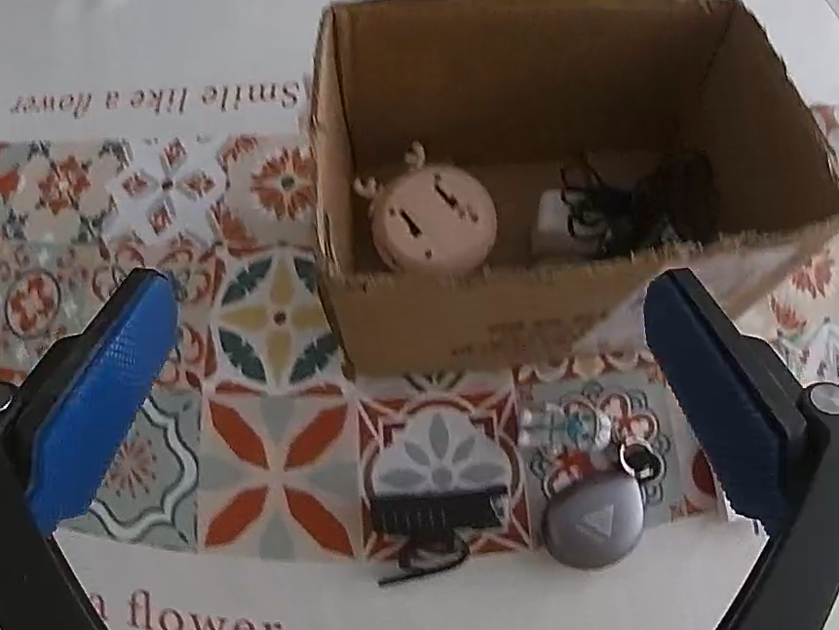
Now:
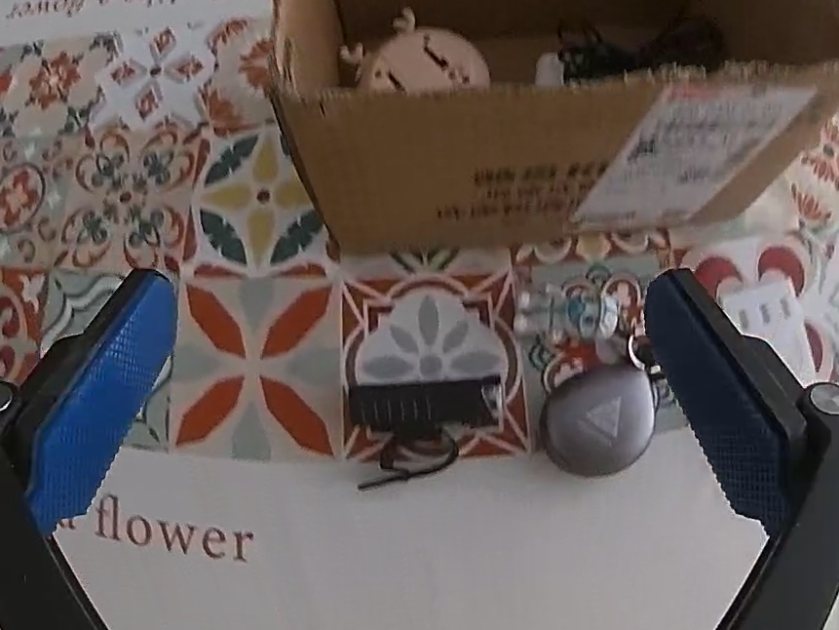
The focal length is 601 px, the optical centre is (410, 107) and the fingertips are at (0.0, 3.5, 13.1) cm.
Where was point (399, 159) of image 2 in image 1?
[424, 320]
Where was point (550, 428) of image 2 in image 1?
[550, 528]
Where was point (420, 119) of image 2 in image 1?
[445, 295]
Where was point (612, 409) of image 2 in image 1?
[606, 514]
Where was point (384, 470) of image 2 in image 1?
[402, 568]
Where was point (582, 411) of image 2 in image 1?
[579, 515]
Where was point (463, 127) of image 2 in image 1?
[482, 298]
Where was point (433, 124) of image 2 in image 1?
[456, 297]
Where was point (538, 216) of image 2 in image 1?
[540, 347]
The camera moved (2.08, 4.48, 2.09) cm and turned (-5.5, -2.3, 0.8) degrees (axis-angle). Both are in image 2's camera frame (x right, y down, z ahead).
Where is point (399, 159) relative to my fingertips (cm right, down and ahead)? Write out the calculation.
Match in image 1: (424, 320)
Lens distortion: too large to triangulate
Estimated depth ≈ 22.1 cm
Right of the camera = (x - centre x) × depth / focal length = (399 - 410) × 22.1 / 601 = -0.4 cm
Down from the camera = (y - centre y) × depth / focal length = (159 - 107) × 22.1 / 601 = 1.9 cm
From the fingertips = (right, down, depth) - fingertips = (-0.4, 1.9, 22.1) - (0.0, 3.5, 13.1) = (-0.4, -1.6, 9.0) cm
Between the fingers? no
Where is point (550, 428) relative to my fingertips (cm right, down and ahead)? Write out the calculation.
Match in image 1: (550, 528)
Lens distortion: too large to triangulate
Estimated depth ≈ 23.9 cm
Right of the camera ≈ 6.3 cm
Down from the camera ≈ 14.5 cm
From the fingertips = (right, down, depth) - fingertips = (6.3, 14.5, 23.9) - (0.0, 3.5, 13.1) = (6.3, 11.0, 10.8) cm
Between the fingers? no
